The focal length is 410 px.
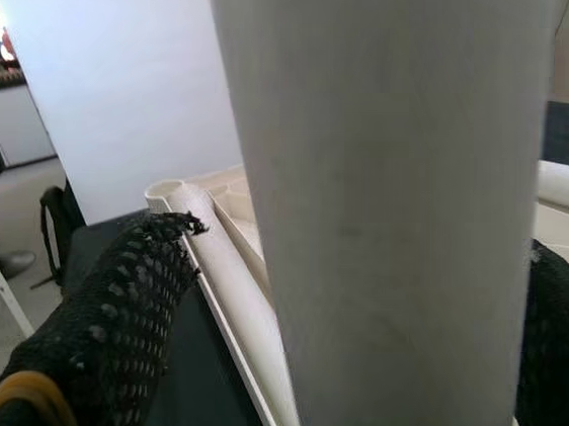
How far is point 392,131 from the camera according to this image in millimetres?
35

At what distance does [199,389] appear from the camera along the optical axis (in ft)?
0.850

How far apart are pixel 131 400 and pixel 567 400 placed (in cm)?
6.5

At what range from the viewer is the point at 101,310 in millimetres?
62

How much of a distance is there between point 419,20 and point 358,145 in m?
0.011

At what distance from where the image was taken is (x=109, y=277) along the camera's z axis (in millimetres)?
67

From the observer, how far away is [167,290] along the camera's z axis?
0.076 metres

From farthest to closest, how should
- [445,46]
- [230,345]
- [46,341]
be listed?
[230,345] > [46,341] > [445,46]

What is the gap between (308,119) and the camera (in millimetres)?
37

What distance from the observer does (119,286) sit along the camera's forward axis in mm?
66

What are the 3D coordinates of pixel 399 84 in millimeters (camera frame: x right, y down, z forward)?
(9, -11, 34)

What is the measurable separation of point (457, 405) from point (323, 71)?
0.046 meters

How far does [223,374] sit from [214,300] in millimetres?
52

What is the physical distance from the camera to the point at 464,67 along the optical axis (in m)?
0.034

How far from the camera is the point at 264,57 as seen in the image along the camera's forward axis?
0.118 ft

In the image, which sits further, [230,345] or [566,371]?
[230,345]

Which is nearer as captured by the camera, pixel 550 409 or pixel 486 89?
pixel 486 89

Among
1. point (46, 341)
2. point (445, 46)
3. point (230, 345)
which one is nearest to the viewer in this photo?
point (445, 46)

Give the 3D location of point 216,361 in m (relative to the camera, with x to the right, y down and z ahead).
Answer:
(-0.046, 0.099, 0.276)

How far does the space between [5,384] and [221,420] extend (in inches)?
8.29

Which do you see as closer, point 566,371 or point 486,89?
point 486,89

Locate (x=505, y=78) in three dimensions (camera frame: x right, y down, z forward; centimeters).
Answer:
(1.9, -1.1, 3.5)
